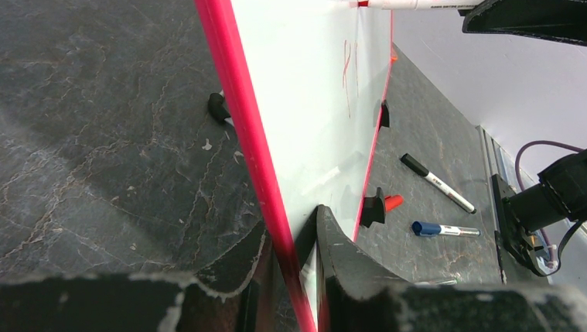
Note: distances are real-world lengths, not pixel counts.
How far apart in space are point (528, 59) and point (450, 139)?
28.5 centimetres

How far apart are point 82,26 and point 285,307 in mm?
230

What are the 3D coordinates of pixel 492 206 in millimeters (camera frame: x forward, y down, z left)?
(531, 65, -322)

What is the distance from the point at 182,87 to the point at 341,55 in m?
0.14

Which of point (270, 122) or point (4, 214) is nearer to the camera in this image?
point (270, 122)

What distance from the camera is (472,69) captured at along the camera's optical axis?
0.72m

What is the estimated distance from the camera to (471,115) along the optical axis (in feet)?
2.54

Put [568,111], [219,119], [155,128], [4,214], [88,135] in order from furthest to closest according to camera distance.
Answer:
[568,111], [219,119], [155,128], [88,135], [4,214]

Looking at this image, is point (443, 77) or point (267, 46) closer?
point (267, 46)

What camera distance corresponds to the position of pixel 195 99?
257 millimetres

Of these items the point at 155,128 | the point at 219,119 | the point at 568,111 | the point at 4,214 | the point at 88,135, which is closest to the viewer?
the point at 4,214

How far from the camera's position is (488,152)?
0.70 meters

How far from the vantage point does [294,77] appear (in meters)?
0.11

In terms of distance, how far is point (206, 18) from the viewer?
0.07m

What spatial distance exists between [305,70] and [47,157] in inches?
5.60

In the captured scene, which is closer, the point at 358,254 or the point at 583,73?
the point at 358,254

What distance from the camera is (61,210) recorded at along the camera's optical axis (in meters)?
0.16

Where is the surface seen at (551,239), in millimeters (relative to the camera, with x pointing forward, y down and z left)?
(577, 131, -459)

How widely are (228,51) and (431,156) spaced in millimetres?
470

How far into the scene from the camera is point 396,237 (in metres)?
0.32

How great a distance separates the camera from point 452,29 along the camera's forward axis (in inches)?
27.37

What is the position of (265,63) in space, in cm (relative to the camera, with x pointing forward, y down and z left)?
(8.6, -2.6, 0.7)

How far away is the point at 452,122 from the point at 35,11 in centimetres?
65.0
